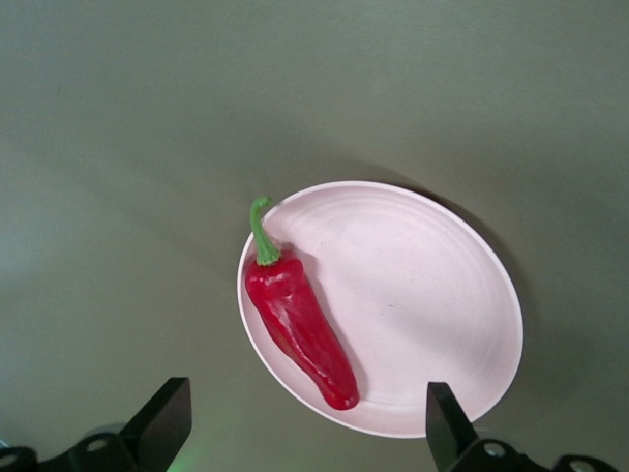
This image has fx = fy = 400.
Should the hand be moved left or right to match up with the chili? Left.
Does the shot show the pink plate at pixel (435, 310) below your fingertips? No.
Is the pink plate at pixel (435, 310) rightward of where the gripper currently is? Yes.
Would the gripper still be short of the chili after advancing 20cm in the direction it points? No.
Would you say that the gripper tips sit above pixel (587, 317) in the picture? No.
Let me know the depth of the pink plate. Approx. 27.2cm.
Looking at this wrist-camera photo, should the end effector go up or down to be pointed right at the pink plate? Up.
